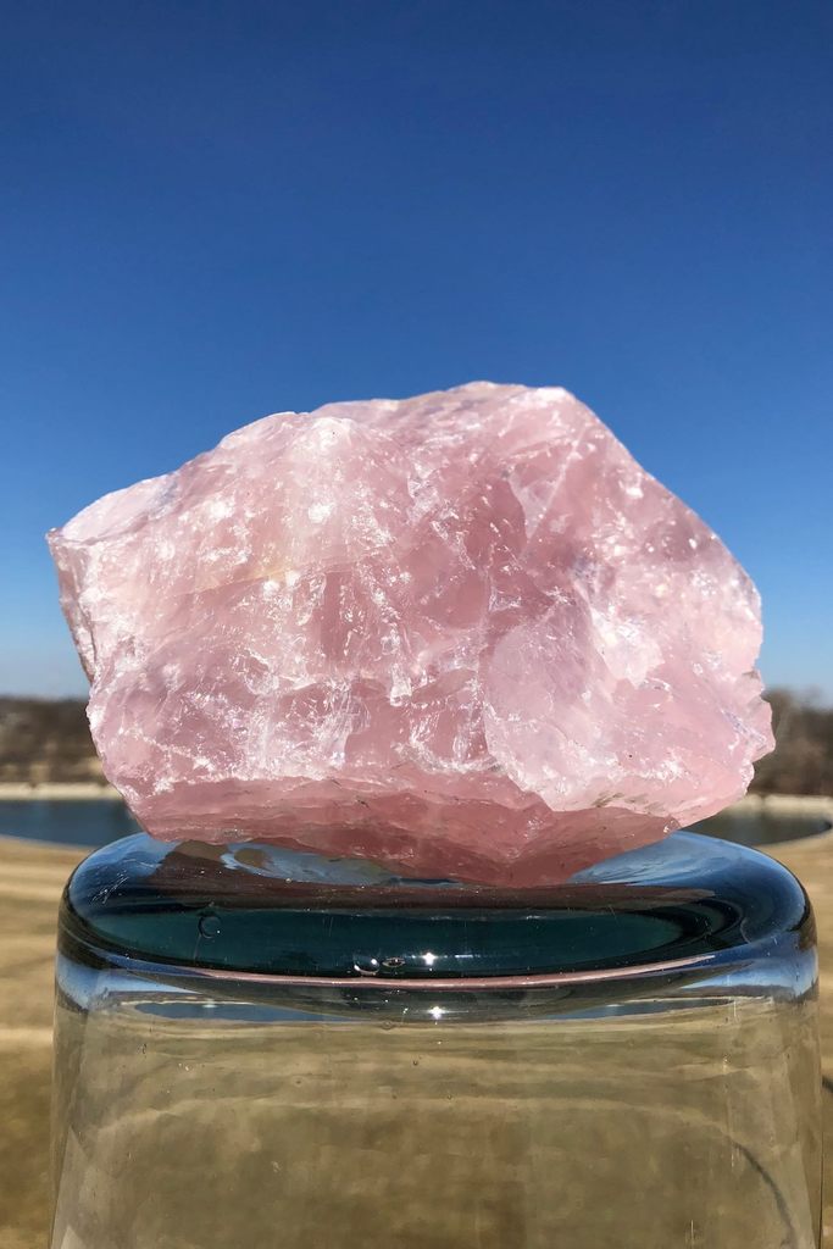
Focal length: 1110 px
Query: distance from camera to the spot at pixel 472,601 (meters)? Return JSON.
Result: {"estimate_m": 0.152}
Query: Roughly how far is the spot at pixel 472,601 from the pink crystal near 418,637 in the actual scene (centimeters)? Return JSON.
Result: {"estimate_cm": 0.9}
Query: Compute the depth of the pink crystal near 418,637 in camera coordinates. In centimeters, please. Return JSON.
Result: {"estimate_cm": 14.9}
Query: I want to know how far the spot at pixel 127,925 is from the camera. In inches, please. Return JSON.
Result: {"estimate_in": 5.8}
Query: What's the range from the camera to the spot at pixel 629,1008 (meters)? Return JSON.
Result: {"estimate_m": 0.139}
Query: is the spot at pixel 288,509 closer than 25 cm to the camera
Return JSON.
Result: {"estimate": true}
